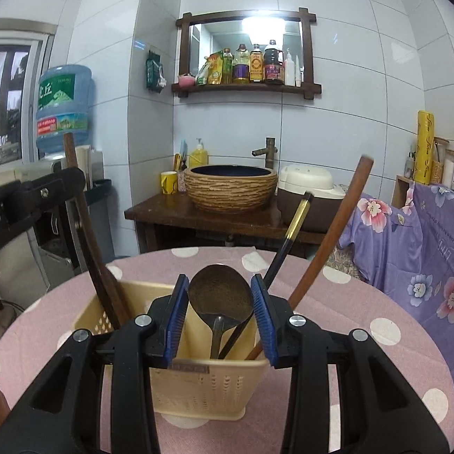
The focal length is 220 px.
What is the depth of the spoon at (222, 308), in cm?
11.2
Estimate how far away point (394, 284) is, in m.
0.532
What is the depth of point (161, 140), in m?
1.018
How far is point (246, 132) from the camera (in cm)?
102.1
